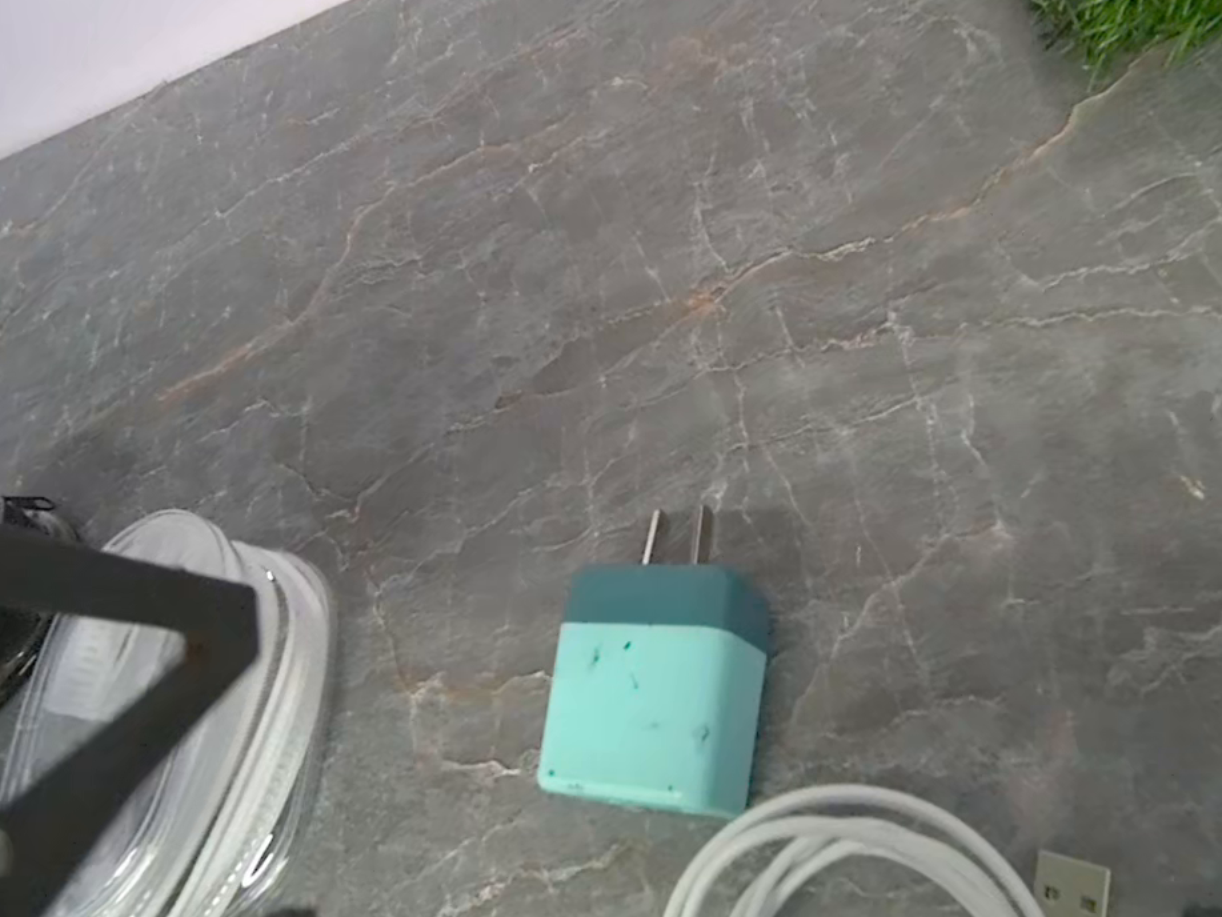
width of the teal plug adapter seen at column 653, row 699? 4.5 cm.
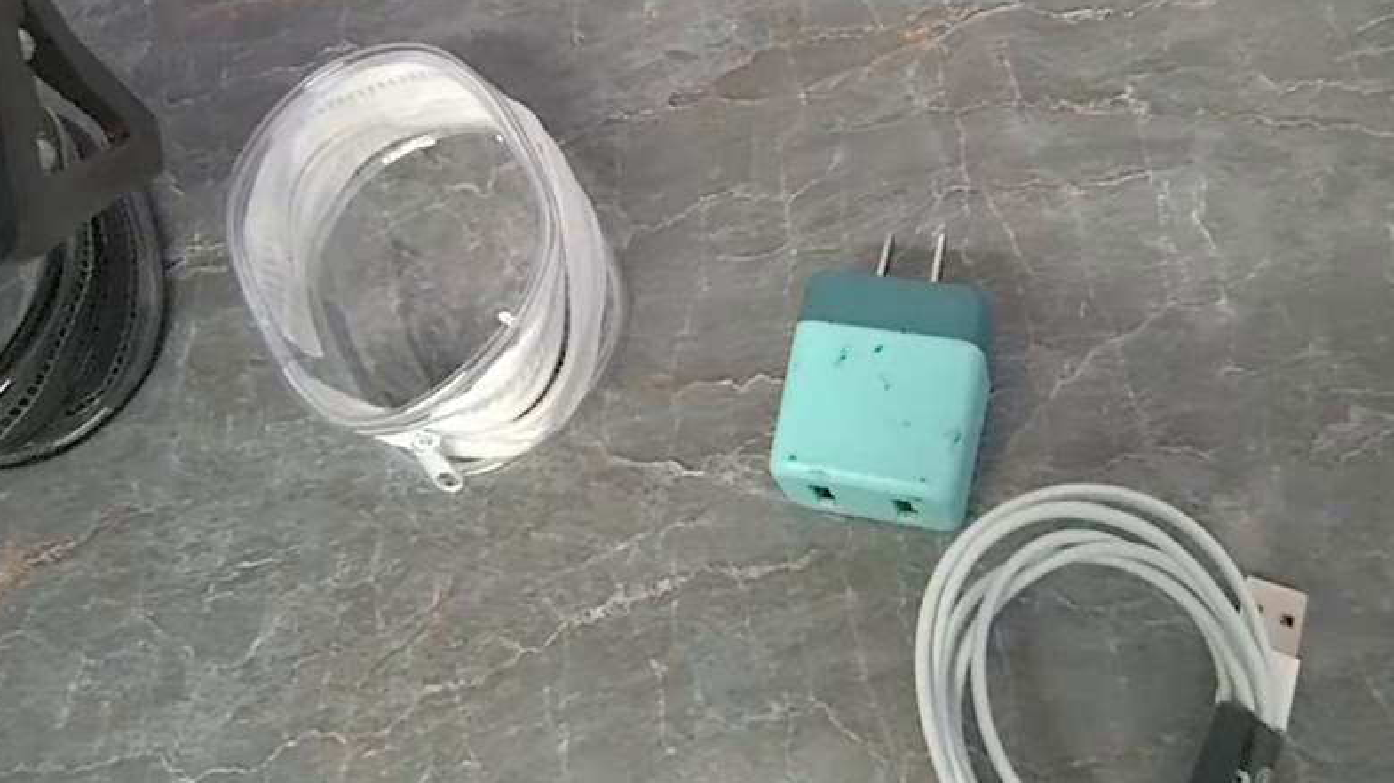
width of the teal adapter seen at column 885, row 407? 4.3 cm.
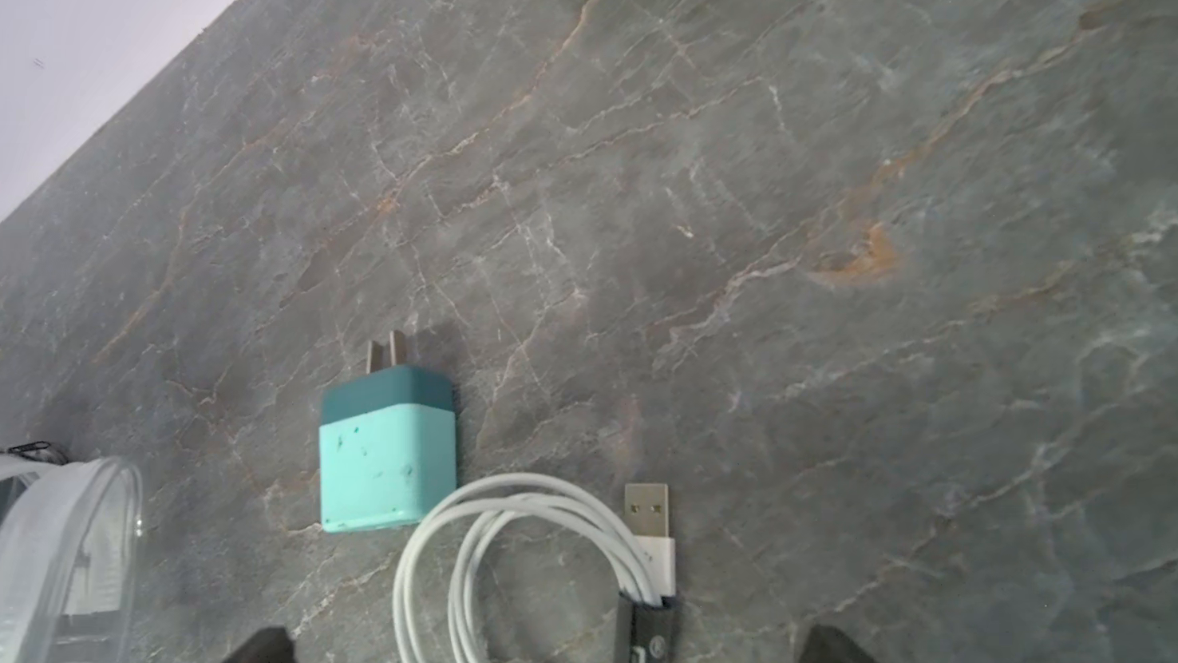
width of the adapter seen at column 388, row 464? 4.6 cm.
